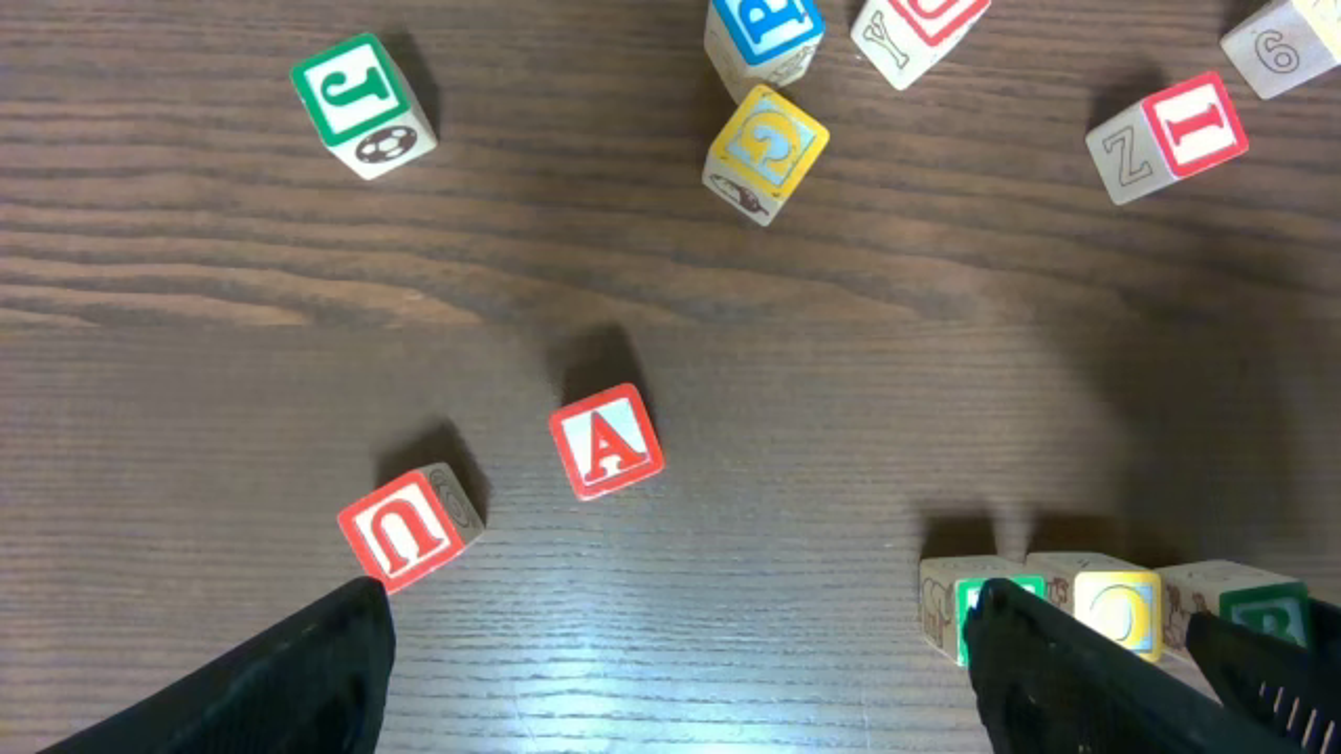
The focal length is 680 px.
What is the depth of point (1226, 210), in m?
0.261
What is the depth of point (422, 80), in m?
0.249
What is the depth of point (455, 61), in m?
0.250
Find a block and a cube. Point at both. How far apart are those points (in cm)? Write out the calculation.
Block: at (357, 95), depth ≈ 21.6 cm
Cube: at (952, 577), depth ≈ 22.5 cm
Offset in the image plane ≈ 24.9 cm
Depth offset = 22.5 - 21.6 = 0.9 cm
Straight-line distance = √(offset in the image plane² + depth offset²) = √(24.9² + 0.9²) = 24.9 cm
